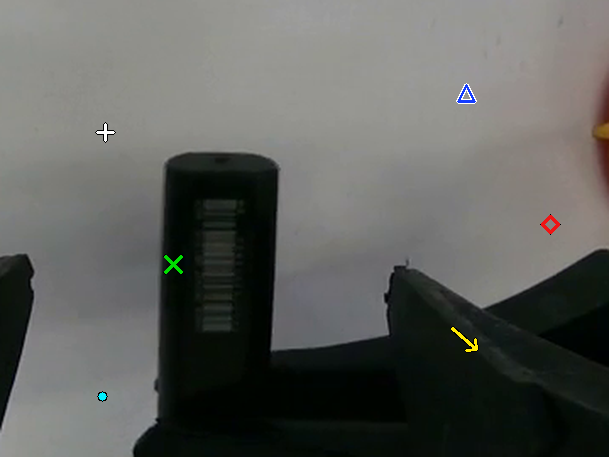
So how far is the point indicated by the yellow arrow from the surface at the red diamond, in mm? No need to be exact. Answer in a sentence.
The straight-line distance between the point indicated by the yellow arrow and the surface at the red diamond is 334 mm.
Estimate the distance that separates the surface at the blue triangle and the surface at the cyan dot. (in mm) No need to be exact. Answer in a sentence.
As the crow flies, the surface at the blue triangle to the surface at the cyan dot is 248 mm.
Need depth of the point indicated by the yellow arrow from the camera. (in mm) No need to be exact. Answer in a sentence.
In this image, the depth of the point indicated by the yellow arrow is roughly 98 mm.
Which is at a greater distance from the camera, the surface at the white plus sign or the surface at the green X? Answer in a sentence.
Measured from the camera, the farther of the surface at the white plus sign and the surface at the green X is the surface at the white plus sign.
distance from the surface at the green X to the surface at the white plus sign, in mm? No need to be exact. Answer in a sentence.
The surface at the green X and the surface at the white plus sign sit about 150 mm from each other.
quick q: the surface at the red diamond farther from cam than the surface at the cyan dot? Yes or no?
yes
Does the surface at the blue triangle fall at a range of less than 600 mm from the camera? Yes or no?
yes
